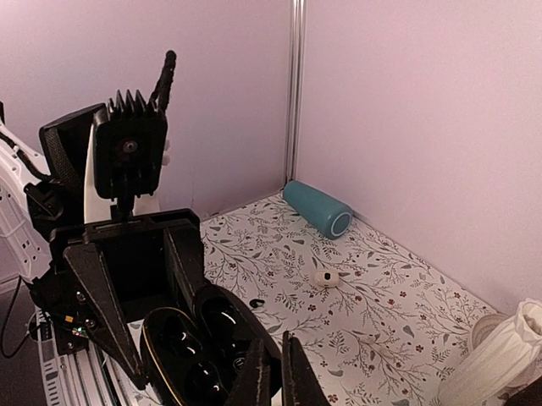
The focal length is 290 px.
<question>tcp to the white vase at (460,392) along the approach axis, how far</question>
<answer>94 millimeters</answer>
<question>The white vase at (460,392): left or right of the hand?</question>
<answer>right</answer>
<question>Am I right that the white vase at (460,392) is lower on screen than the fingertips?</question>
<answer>yes</answer>
